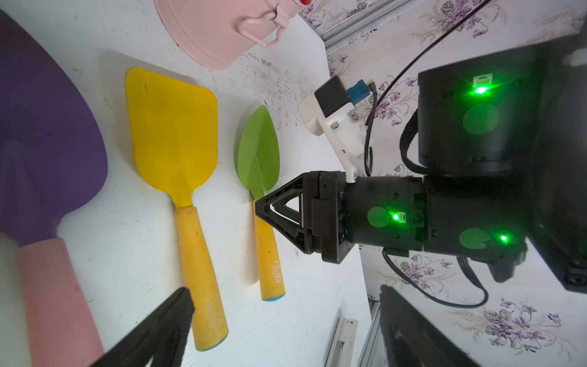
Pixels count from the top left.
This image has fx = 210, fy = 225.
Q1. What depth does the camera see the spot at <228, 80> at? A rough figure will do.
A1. 25cm

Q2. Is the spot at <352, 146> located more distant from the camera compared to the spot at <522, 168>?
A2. yes

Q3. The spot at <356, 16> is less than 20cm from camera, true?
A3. no

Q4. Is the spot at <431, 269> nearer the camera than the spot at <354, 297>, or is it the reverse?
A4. the spot at <354, 297>

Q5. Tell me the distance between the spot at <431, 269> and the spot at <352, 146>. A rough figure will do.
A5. 54cm

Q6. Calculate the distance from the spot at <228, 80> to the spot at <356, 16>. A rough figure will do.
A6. 49cm

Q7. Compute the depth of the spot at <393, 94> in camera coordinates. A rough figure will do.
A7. 55cm

